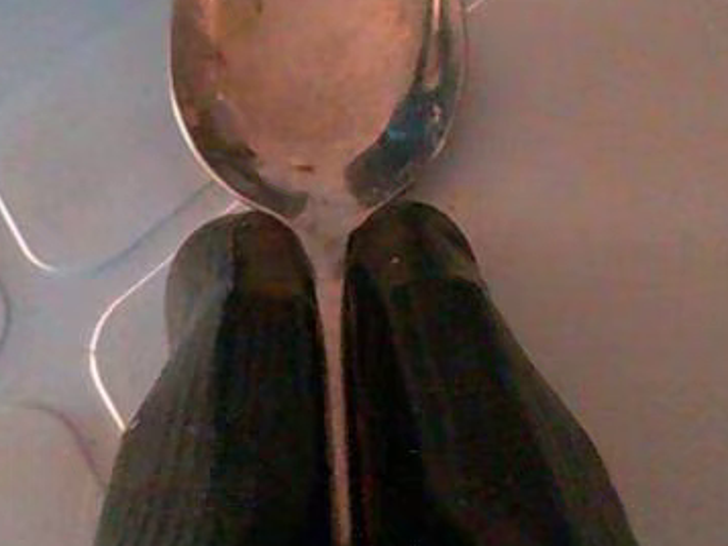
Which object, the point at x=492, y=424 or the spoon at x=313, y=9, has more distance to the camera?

The spoon at x=313, y=9 is the more distant one.

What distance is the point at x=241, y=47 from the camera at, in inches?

Somewhere near 4.3in.

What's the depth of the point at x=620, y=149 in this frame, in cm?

Close to 12.0cm.

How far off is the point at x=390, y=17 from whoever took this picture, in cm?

Roughly 11.2cm.

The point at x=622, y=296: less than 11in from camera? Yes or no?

yes

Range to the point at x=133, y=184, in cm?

About 11.8cm from the camera.

